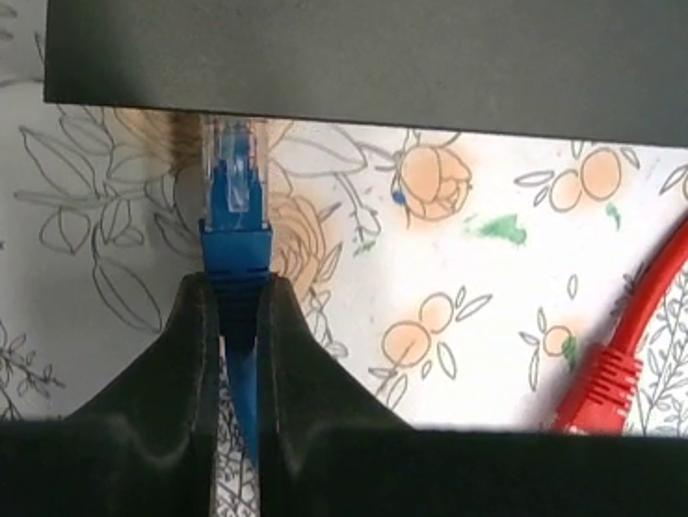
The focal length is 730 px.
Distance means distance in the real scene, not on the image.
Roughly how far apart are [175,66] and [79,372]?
72 mm

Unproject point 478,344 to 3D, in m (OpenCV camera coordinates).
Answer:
(0.032, 0.020, 0.184)

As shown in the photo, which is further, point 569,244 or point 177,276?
point 569,244

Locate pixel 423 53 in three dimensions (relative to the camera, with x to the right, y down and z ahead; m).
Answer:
(0.013, -0.035, 0.124)

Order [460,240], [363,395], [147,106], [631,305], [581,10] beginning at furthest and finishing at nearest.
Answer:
[631,305] → [460,240] → [581,10] → [147,106] → [363,395]

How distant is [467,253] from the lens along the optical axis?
0.569 feet

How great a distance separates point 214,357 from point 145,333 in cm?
5.7

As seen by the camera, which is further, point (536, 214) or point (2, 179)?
point (536, 214)

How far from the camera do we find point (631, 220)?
188mm

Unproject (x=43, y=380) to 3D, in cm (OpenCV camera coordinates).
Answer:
(-6.2, 2.5, 14.6)

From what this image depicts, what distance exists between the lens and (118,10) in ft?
0.340

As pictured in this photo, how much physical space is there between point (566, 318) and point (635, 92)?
0.219ft

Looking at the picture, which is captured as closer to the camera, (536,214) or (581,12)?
(581,12)

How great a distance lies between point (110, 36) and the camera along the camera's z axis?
0.343 ft

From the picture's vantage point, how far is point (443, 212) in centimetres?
16.7

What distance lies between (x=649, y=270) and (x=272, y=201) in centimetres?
10.1

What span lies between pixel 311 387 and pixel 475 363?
102 mm

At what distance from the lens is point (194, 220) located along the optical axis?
14.6 cm

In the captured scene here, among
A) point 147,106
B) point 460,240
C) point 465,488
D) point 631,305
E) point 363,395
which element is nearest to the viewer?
point 465,488

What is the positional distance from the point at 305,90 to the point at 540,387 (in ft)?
0.369

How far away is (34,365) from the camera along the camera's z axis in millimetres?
144

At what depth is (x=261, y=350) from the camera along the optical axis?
0.353 feet

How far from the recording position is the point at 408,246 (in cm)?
16.7
